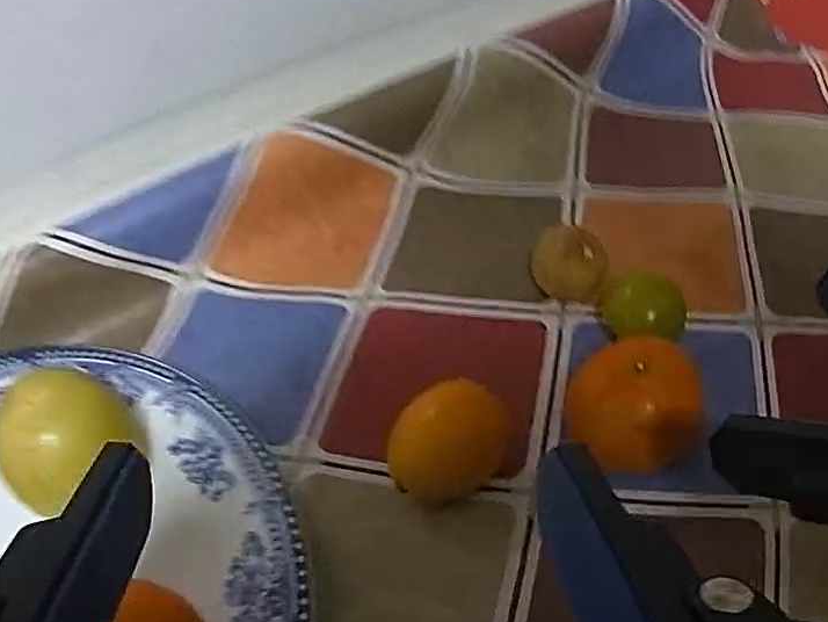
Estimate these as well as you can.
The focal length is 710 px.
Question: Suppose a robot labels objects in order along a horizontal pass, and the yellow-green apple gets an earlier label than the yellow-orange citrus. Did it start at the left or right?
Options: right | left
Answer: left

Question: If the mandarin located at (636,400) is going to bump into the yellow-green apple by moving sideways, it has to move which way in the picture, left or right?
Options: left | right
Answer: left

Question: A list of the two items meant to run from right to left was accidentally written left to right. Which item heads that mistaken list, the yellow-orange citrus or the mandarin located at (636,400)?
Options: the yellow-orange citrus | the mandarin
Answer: the yellow-orange citrus

